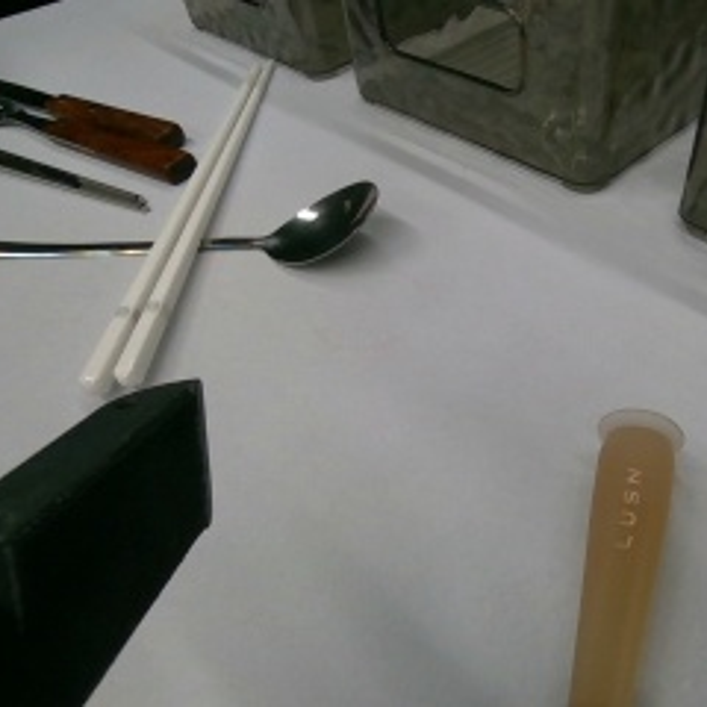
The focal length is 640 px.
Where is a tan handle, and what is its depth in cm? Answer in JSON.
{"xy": [640, 434], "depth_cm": 15.6}
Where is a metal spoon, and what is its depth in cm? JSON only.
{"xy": [325, 225], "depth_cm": 22.9}
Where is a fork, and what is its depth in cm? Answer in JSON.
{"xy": [160, 160], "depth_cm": 28.5}
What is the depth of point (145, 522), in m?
0.07
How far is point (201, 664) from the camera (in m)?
0.14
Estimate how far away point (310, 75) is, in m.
0.35
